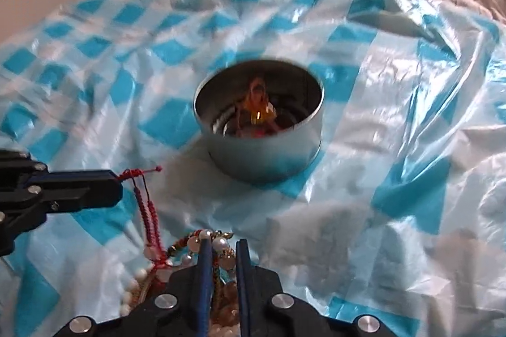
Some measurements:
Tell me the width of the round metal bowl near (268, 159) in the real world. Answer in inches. 3.6 in
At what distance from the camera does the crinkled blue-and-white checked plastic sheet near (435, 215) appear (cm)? 13.6 cm
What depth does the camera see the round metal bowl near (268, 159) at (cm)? 18.5 cm
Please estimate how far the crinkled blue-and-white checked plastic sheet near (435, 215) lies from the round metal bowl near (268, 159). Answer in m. 0.121 m
